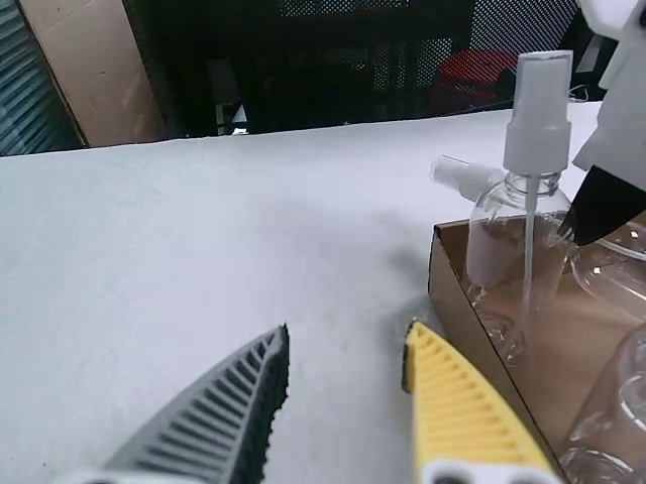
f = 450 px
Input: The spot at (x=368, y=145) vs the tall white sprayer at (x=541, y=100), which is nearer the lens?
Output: tall white sprayer at (x=541, y=100)
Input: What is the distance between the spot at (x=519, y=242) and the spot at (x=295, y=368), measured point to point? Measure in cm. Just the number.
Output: 13.5
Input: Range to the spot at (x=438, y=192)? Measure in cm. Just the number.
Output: 37.0
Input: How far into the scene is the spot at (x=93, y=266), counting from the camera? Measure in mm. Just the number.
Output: 335
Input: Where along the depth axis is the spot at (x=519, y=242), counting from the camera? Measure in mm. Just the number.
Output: 188
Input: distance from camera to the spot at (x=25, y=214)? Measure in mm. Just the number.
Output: 397
